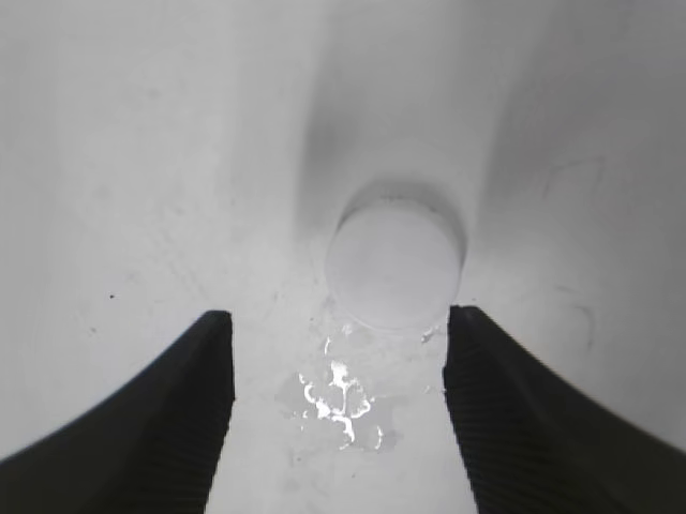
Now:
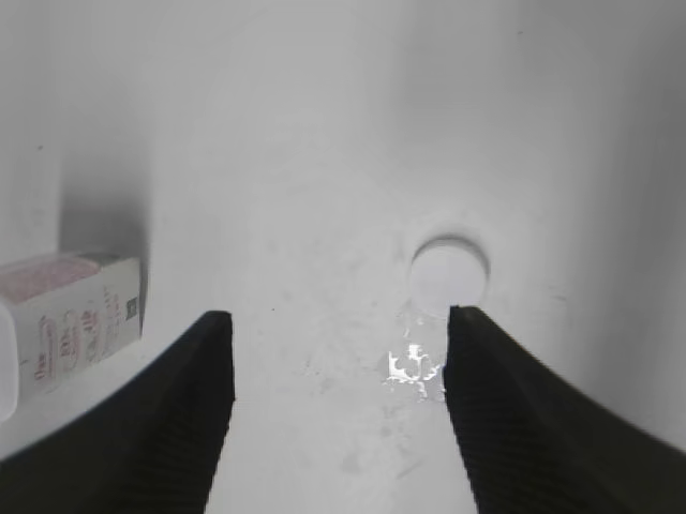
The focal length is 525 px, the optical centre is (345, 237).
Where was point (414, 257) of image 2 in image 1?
[338, 225]
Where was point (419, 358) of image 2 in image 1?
[345, 384]
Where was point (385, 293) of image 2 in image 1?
[293, 282]
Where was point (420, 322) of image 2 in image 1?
[348, 331]
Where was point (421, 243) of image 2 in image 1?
[354, 202]
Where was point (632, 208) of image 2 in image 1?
out of view
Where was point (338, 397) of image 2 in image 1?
hidden
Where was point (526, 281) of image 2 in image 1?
[526, 273]
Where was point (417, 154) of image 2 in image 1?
[351, 40]
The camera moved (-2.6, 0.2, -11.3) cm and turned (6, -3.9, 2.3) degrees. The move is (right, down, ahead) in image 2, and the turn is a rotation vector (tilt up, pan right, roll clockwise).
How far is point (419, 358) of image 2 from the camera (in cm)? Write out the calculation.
Match in image 1: (345, 384)
Lens distortion: small
Corrected for the turn = (345, 384) rotated by (-6, 3.9, -2.3) degrees = (389, 445)
Shift in y = 445 - 358 = 87 px
Pixels from centre = 445 - 237 = 208 px
Depth = (focal length × move down - pixels from centre × move ahead) / shift = (525 × 0.2 - 208 × (-11.3)) / 87 = (105 - (-2350.4)) / 87 = 2455.4 / 87 = 28.2 cm
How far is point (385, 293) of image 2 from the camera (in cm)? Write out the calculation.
Match in image 1: (293, 282)
Lens distortion: small
Corrected for the turn = (293, 282) rotated by (-6, 3.9, -2.3) degrees = (331, 339)
Shift in x = 331 - 385 = -54 px
Pixels from centre = 331 - 345 = -14 px
Depth = (focal length × move right - pixels from centre × move ahead) / shift = (525 × (-2.6) - (-14) × (-11.3)) / (-54) = (-1365 - 158.2) / (-54) = -1523.2 / (-54) = 28.2 cm
